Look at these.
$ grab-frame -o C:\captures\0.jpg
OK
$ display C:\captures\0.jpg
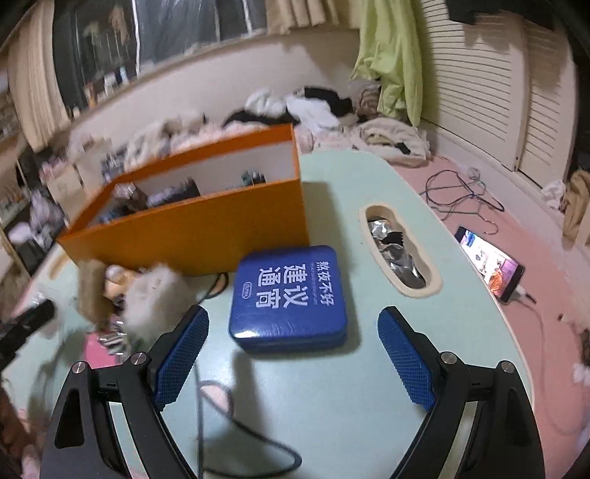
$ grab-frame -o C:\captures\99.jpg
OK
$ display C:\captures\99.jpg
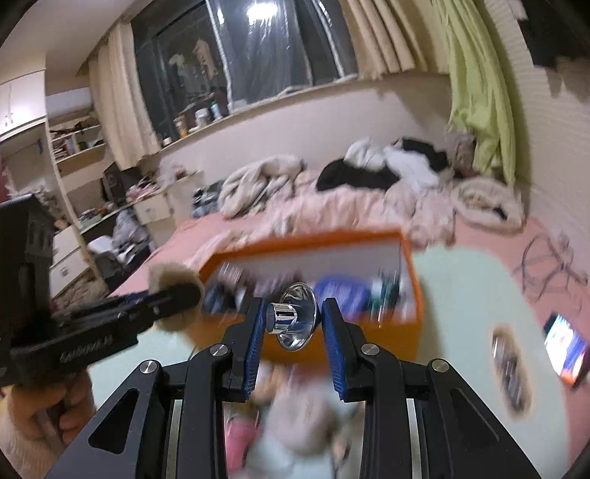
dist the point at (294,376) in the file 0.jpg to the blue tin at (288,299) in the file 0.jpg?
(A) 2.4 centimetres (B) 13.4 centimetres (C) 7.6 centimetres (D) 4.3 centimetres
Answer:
(D)
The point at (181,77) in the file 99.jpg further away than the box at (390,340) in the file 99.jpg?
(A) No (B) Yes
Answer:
(B)
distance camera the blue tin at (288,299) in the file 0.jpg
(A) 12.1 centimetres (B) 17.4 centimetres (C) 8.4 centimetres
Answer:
(A)
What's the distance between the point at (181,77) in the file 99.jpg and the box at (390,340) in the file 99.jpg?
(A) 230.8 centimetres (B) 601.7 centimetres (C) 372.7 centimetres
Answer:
(A)
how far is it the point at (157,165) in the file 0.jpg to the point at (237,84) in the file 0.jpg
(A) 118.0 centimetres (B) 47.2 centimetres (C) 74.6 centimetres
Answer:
(A)
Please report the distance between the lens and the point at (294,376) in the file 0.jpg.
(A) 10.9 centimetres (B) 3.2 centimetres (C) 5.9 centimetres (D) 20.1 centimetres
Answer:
(A)
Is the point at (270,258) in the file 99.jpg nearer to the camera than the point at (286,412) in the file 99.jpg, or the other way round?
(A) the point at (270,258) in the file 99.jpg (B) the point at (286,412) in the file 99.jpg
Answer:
(B)
